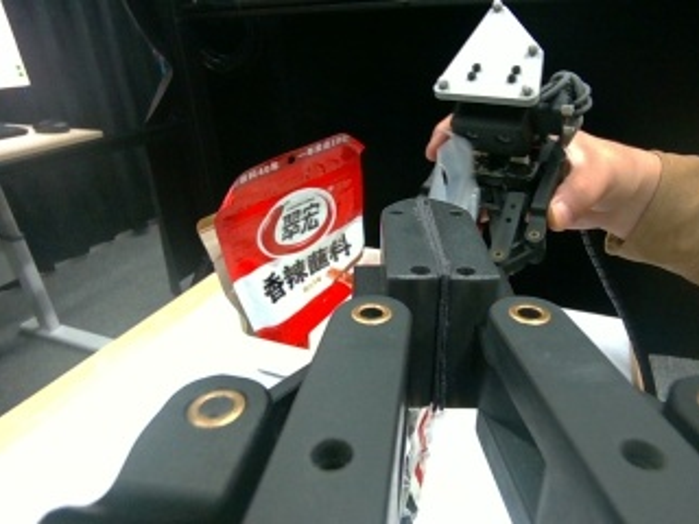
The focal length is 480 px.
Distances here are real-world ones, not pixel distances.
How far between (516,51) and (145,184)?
263.9 cm

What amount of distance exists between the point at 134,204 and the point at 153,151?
127.8 cm

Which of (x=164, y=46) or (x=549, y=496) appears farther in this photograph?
(x=164, y=46)

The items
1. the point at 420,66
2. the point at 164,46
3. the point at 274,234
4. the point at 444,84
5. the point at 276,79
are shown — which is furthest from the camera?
the point at 164,46

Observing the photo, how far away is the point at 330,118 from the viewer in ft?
3.322

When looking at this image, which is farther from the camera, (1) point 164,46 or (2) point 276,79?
(1) point 164,46

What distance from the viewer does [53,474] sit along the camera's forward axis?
40.3 cm

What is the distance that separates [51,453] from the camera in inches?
16.78

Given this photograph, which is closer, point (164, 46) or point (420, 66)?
point (420, 66)

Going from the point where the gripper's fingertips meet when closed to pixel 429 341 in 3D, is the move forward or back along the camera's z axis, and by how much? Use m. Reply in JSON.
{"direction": "back", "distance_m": 0.017}

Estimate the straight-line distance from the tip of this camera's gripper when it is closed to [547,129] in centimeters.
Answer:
20.3

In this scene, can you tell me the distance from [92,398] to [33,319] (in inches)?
63.90

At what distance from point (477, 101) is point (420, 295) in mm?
191

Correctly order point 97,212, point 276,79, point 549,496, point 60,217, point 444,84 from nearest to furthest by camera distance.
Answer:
point 549,496 < point 444,84 < point 276,79 < point 60,217 < point 97,212

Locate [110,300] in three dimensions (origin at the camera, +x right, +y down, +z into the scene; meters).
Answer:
(-0.954, 0.154, 1.987)

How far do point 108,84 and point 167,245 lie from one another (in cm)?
126.2

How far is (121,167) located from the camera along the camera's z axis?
246.2cm

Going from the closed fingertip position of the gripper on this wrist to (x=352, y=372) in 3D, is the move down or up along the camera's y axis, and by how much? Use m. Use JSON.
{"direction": "down", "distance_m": 0.020}

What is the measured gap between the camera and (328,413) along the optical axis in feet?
0.189

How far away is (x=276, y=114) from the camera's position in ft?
3.595

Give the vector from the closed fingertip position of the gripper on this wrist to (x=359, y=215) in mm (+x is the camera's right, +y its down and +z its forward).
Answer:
(-3, -45, 396)

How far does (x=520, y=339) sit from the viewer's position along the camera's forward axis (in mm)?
71

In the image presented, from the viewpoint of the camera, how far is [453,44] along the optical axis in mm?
818

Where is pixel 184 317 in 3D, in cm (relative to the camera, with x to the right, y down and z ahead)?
(-20.5, 7.0, 61.4)

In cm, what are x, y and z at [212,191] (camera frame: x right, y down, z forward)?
(-35.6, -18.7, 128.3)

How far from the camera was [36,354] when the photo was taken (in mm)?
1701

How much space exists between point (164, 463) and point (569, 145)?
11.76 inches
